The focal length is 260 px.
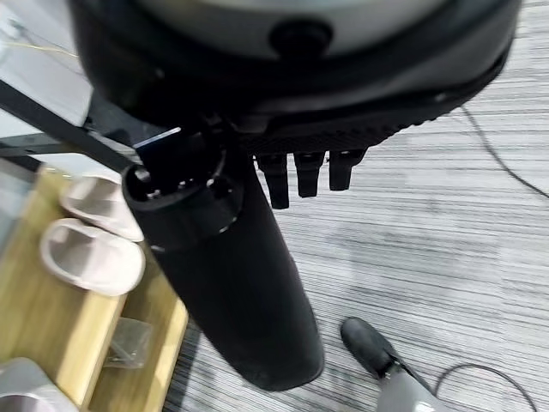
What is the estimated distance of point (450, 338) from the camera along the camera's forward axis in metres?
0.494

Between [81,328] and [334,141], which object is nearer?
[334,141]

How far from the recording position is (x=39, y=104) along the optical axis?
29.8cm

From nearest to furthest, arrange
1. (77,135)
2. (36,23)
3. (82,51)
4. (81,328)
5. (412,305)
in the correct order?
1. (82,51)
2. (77,135)
3. (81,328)
4. (412,305)
5. (36,23)

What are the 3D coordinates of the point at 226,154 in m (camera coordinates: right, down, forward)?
(-0.011, -0.014, 0.058)

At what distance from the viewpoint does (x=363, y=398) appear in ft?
1.671

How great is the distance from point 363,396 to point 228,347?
22.69 inches

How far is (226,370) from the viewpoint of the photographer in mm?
602

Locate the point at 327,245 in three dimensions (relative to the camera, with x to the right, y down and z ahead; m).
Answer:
(0.130, 0.077, 0.640)

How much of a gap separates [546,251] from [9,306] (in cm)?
99.3

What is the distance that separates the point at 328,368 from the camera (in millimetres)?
549

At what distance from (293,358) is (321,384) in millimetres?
566

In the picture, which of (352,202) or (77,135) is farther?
(352,202)

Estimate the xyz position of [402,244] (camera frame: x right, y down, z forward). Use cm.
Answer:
(28.6, 6.8, 57.9)

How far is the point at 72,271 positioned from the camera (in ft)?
1.366

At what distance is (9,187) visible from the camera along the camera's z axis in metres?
0.457

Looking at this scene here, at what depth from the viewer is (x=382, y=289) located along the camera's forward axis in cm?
56.2

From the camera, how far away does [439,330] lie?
504 mm

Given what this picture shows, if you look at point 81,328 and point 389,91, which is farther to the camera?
point 81,328

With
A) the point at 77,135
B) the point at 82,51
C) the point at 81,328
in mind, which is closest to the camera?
the point at 82,51

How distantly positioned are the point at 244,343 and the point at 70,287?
525 mm

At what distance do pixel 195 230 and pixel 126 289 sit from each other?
41.6cm

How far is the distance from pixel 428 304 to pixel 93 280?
0.616 m
